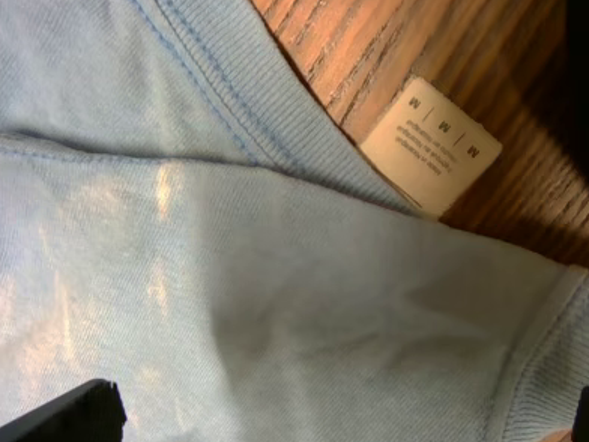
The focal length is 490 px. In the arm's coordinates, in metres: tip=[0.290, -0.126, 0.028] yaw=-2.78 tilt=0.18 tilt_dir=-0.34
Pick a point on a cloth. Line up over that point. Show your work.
Cloth: at (144, 232)
Where the gripper would land: (368, 317)
Error right in the picture ≈ -0.062 m
Error up in the picture ≈ 0.020 m
Picture right, in the arm's axes = (cos(yaw), sin(yaw)) = (cos(-2.78), sin(-2.78)) = (-0.935, -0.354)
Picture up, in the arm's axes = (-sin(yaw), cos(yaw)) = (0.354, -0.935)
Move = error right · picture right + error up · picture up = -0.062 · (-0.935, -0.354) + 0.020 · (0.354, -0.935) = (0.065, 0.003) m
New position = tip + move = (0.290, -0.126) + (0.065, 0.003) = (0.355, -0.123) m
Length of the move = √(0.065² + 0.003²) = 0.065 m
Lined up before the move (within 0.02 m)? 0.065 ≥ 0.02, so no
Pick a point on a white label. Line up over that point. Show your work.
White label: at (431, 149)
Where the gripper would land: (368, 317)
Error right in the picture ≈ 0.014 m
Error up in the picture ≈ 0.045 m
Picture right, in the arm's axes = (cos(yaw), sin(yaw)) = (cos(-2.78), sin(-2.78)) = (-0.935, -0.354)
Picture up, in the arm's axes = (-sin(yaw), cos(yaw)) = (0.354, -0.935)
Move = error right · picture right + error up · picture up = 0.014 · (-0.935, -0.354) + 0.045 · (0.354, -0.935) = (0.003, -0.047) m
New position = tip + move = (0.290, -0.126) + (0.003, -0.047) = (0.293, -0.173) m
Length of the move = √(0.003² + (-0.047)²) = 0.047 m
Lined up before the move (within 0.02 m)? 0.047 ≥ 0.02, so no
